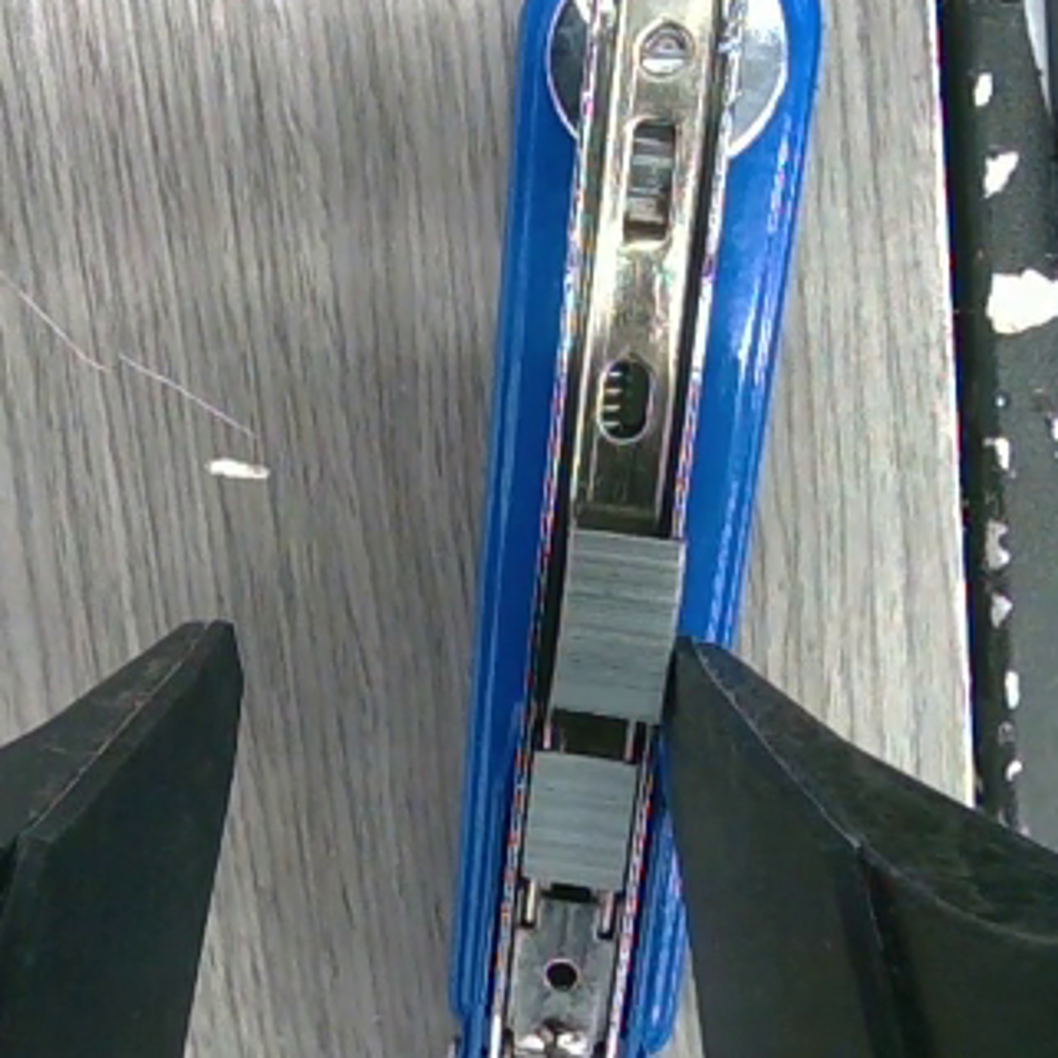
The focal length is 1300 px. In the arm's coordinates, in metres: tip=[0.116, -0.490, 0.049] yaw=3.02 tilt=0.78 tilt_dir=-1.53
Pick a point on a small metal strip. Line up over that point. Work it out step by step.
Small metal strip: pixel (617, 611)
Where the gripper would land: (467, 623)
Error right in the image ≈ 0.019 m
Error up in the image ≈ 0.006 m
Image right, in the arm's axes = (cos(yaw), sin(yaw)) = (cos(3.02), sin(3.02)) = (-0.993, 0.121)
Image up, in the arm's axes = (-sin(yaw), cos(yaw)) = (-0.121, -0.993)
Move = error right × image right + error up × image up = 0.019 × (-0.993, 0.121) + 0.006 × (-0.121, -0.993) = (-0.020, -0.004) m
Goal = tip + move = (0.116, -0.490) + (-0.020, -0.004) = (0.096, -0.494) m
Distance to move = √((-0.020)² + (-0.004)²) = 0.02040 m
Lined up before the move (within 0.02 m)? 0.02040 ≥ 0.02, so no
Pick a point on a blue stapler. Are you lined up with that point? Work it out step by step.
Blue stapler: pixel (670, 28)
Where the gripper would land: (467, 623)
Error right in the image ≈ 0.024 m
Error up in the image ≈ 0.069 m
Image right, in the arm's axes = (cos(yaw), sin(yaw)) = (cos(3.02), sin(3.02)) = (-0.993, 0.121)
Image up, in the arm's axes = (-sin(yaw), cos(yaw)) = (-0.121, -0.993)
Move = error right × image right + error up × image up = 0.024 × (-0.993, 0.121) + 0.069 × (-0.121, -0.993) = (-0.032, -0.066) m
Goal = tip + move = (0.116, -0.490) + (-0.032, -0.066) = (0.084, -0.556) m
Distance to move = √((-0.032)² + (-0.066)²) = 0.073 m
Lined up (within 0.02 m)? 0.073 ≥ 0.02, so no
